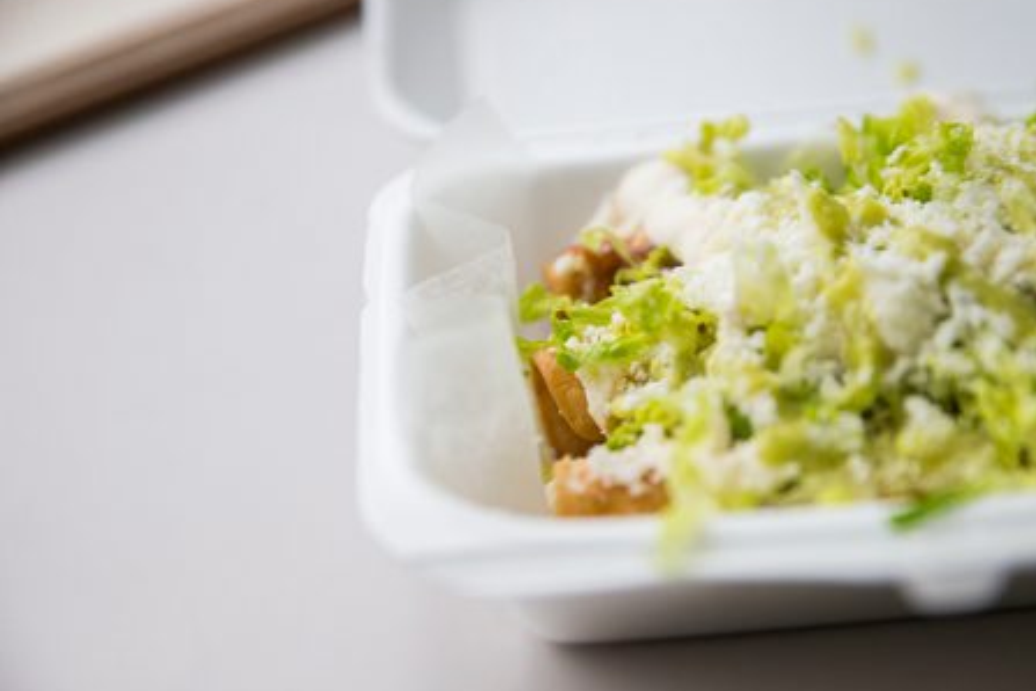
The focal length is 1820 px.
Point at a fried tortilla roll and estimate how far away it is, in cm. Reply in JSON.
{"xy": [601, 492], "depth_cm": 39.8}
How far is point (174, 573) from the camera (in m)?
0.492
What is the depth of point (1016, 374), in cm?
38.1
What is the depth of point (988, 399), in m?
0.380
